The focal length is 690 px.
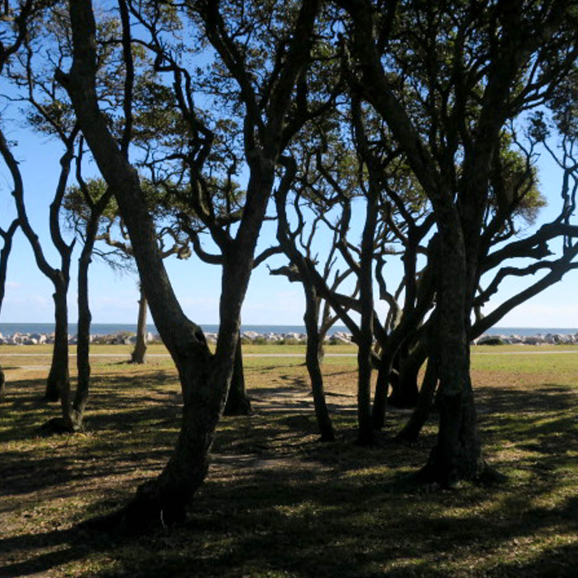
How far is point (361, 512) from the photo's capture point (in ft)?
23.1

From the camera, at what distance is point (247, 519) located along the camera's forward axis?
6.73m

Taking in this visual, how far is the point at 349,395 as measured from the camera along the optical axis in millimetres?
18633

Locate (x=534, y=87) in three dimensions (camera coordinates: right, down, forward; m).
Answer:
(4.17, -3.41, 11.81)

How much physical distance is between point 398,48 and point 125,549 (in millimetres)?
9664

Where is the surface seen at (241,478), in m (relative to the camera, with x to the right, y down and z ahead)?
(-0.60, 2.38, 8.71)

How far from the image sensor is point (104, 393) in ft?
58.8

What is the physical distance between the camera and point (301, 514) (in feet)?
22.7

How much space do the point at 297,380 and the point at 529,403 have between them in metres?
7.85

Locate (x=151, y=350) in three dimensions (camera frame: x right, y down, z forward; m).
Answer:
(-8.11, 3.61, 40.78)

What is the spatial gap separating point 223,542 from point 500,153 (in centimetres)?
1006

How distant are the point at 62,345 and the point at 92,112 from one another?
29.9 ft

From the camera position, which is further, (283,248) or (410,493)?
(283,248)

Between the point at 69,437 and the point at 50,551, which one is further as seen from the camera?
the point at 69,437

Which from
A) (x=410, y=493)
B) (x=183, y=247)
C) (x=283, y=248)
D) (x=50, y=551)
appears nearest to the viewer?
(x=50, y=551)

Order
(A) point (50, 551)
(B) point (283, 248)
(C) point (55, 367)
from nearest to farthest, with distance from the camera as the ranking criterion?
1. (A) point (50, 551)
2. (B) point (283, 248)
3. (C) point (55, 367)

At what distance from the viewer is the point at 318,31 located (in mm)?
11712

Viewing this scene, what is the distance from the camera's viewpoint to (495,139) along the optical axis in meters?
8.70

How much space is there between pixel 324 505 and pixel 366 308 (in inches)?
167

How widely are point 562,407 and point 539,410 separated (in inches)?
29.1

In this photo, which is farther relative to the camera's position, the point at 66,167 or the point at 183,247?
the point at 183,247

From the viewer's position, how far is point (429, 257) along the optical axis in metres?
12.4

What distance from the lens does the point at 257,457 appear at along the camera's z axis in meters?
10.2
